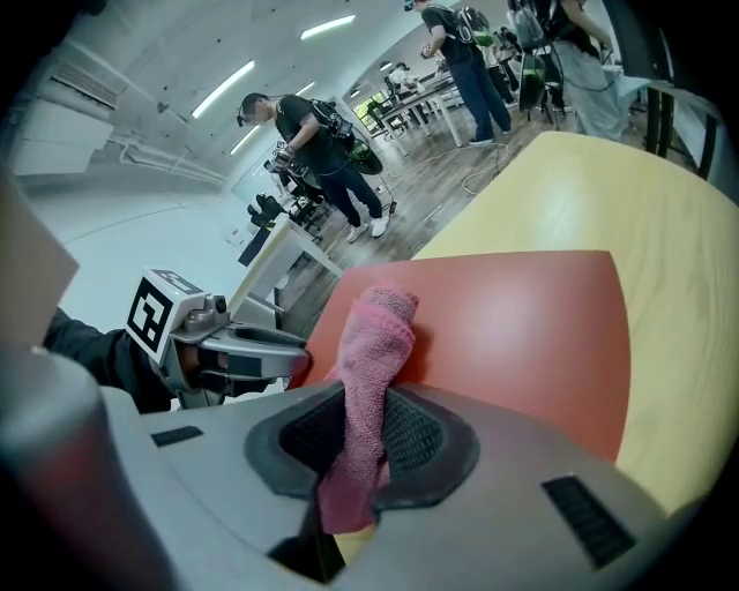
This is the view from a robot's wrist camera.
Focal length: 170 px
- the cloth at (372, 336) further than 1 in from cam
- yep
- Determine whether point (403, 233) is positioned at a distance of less than 30 in from the camera.
- nope
- If you measured straight from point (269, 278) to the cloth at (372, 336) with a ruler, what would you get?
- approx. 83.8 in
- Is point (528, 321) nearer to the camera than point (269, 278), or the other way round?
- point (528, 321)
- depth check: point (400, 293) vs point (382, 199), which is farther
- point (382, 199)
